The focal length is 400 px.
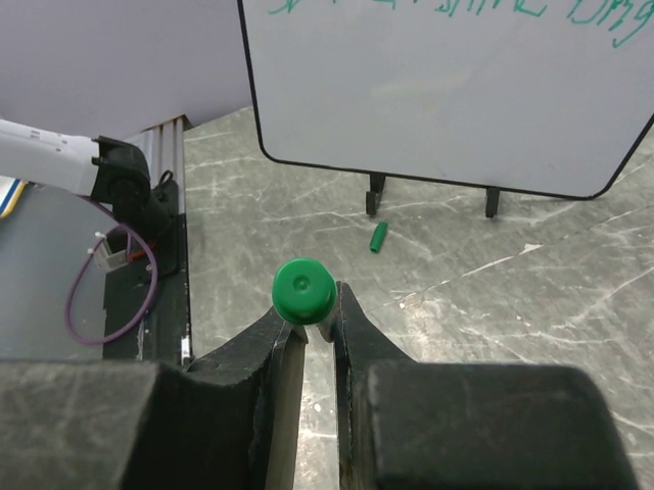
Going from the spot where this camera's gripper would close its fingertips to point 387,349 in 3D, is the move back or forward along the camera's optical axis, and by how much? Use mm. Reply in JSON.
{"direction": "back", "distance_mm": 62}

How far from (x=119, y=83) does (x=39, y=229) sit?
0.299 m

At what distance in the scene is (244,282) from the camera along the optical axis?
20.78 inches

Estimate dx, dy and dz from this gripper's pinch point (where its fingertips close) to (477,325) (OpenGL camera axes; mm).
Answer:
(155, -68, -271)

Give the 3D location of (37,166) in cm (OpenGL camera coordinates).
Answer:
(-34.7, 8.9, -46.2)

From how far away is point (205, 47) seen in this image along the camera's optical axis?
72.4 centimetres

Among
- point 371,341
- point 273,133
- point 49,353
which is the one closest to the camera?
point 371,341

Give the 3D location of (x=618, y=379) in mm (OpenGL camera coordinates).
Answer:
(257, -124, -360)

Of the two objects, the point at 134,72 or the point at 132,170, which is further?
the point at 134,72

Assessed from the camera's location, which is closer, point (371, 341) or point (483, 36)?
point (371, 341)

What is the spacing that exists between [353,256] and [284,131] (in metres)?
0.175

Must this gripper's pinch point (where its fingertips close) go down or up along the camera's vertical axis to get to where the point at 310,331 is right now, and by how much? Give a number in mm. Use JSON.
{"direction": "down", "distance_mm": 83}

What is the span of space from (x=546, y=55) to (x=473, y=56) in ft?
0.204

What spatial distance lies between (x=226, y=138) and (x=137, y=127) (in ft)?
0.706

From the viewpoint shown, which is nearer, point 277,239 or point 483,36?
point 483,36

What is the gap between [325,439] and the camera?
15.35 inches

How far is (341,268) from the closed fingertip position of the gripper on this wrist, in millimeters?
355

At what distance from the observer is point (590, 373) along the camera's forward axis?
36.9 cm

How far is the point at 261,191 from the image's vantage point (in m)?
0.625

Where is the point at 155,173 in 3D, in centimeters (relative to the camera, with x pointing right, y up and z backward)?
(-32.2, 12.6, -71.9)

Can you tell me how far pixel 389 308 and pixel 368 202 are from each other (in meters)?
0.149

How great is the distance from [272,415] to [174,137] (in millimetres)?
796

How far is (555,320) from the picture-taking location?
1.327 feet

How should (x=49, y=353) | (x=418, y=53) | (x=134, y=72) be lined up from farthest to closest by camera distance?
1. (x=134, y=72)
2. (x=49, y=353)
3. (x=418, y=53)

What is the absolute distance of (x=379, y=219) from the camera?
1.756ft

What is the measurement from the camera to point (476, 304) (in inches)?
17.08

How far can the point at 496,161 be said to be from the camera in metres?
0.453
